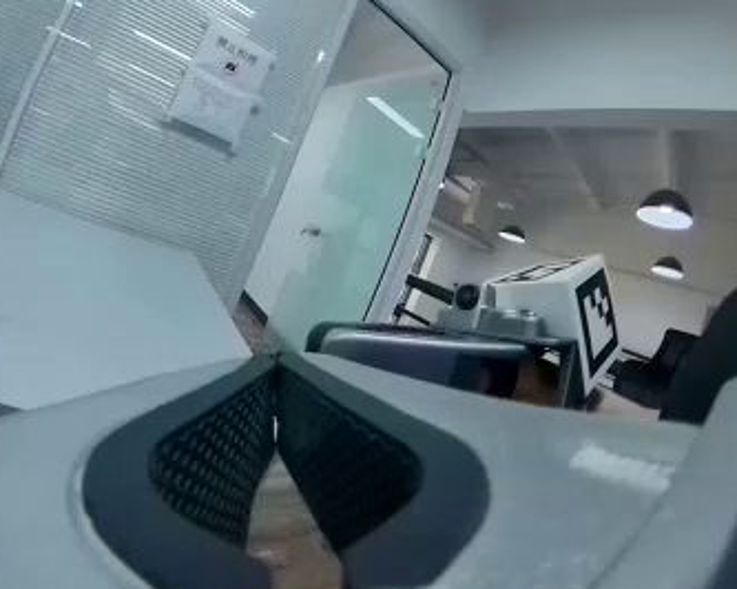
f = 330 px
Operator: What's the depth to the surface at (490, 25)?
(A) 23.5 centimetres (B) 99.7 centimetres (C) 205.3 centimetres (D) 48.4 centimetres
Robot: (C) 205.3 centimetres
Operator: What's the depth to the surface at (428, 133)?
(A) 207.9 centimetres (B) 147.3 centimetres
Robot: (A) 207.9 centimetres
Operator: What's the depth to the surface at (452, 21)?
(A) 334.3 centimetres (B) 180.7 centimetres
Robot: (B) 180.7 centimetres
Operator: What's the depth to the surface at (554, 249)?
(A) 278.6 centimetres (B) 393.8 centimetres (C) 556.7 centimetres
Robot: (C) 556.7 centimetres
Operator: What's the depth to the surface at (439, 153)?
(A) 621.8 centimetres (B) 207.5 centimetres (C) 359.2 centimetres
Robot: (B) 207.5 centimetres
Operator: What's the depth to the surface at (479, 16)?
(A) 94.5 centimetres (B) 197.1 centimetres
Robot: (B) 197.1 centimetres
